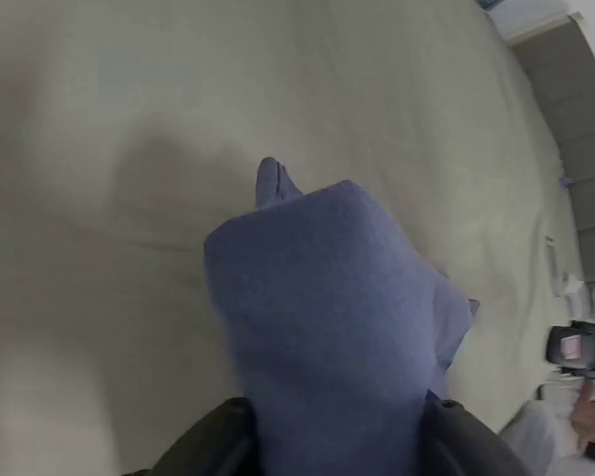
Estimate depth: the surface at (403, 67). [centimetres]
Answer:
Estimated at 33.3 centimetres.
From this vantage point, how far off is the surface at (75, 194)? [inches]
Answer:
Roughly 4.8 inches.
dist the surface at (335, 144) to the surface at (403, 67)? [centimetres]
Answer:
They're about 17.1 centimetres apart.
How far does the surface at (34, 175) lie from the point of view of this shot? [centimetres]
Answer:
The depth is 11.1 centimetres.
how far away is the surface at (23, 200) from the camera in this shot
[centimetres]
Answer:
It's about 10.7 centimetres away.
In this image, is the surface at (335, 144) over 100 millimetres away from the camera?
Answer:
yes
